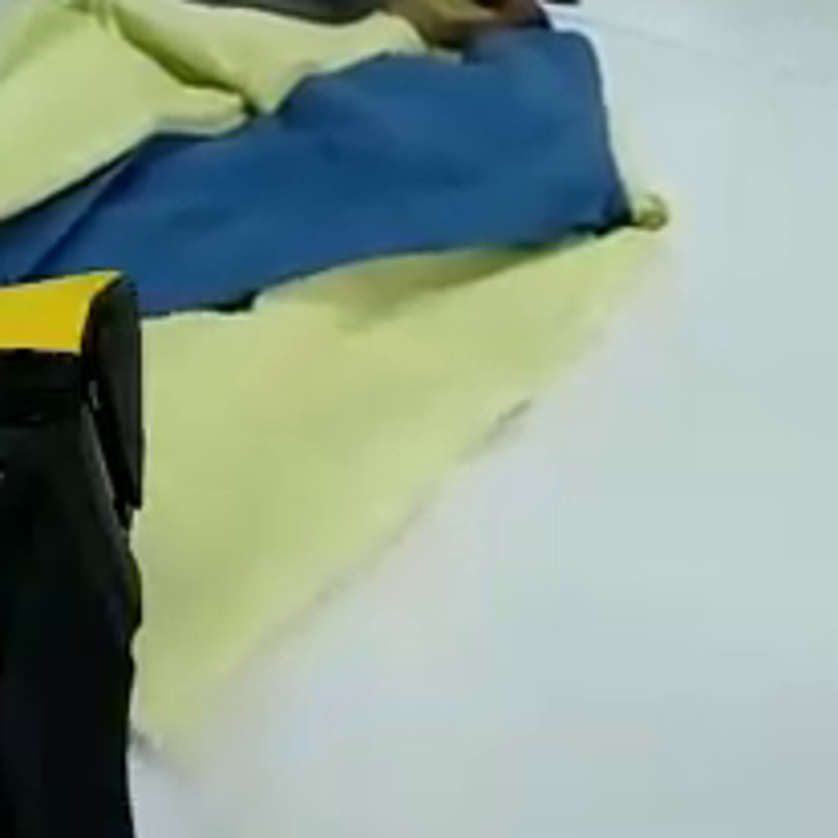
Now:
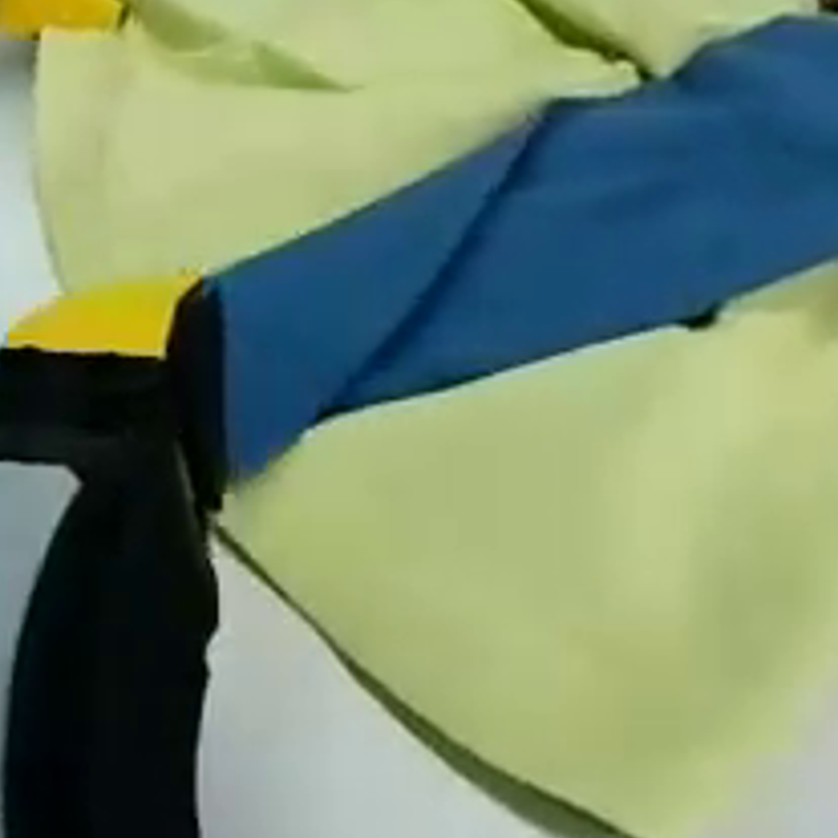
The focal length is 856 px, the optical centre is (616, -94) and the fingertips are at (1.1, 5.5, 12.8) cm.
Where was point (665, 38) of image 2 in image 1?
[270, 76]
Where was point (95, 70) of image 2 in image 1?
out of view
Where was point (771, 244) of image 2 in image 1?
[314, 247]
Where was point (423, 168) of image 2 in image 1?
[36, 194]
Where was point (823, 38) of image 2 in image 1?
[422, 72]
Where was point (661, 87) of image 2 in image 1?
[264, 121]
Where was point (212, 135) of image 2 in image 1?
out of view
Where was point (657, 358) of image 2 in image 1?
[188, 336]
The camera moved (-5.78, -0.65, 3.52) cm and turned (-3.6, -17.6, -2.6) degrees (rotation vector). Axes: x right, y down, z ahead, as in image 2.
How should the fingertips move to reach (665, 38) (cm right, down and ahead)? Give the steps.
Same point in image 1: (270, 76)
Lens distortion: too large to triangulate
Estimated depth ≈ 32.1 cm
Right of the camera = (x - centre x) * depth / focal length = (665 - 616) * 32.1 / 856 = 1.8 cm
Down from the camera = (y - centre y) * depth / focal length = (38 - (-94)) * 32.1 / 856 = 5.0 cm
From the fingertips = (right, down, depth) - fingertips = (1.8, 5.0, 32.1) - (1.1, 5.5, 12.8) = (0.7, -0.5, 19.3) cm
Between the fingers? no
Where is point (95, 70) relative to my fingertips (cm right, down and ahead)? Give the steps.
Same point in image 1: out of view, so can't triangulate
Estimated depth ≈ 22.4 cm
Right of the camera ≈ -16.0 cm
Down from the camera ≈ 5.0 cm
From the fingertips = (right, down, depth) - fingertips = (-16.0, 5.0, 22.4) - (1.1, 5.5, 12.8) = (-17.1, -0.5, 9.6) cm
Between the fingers? no
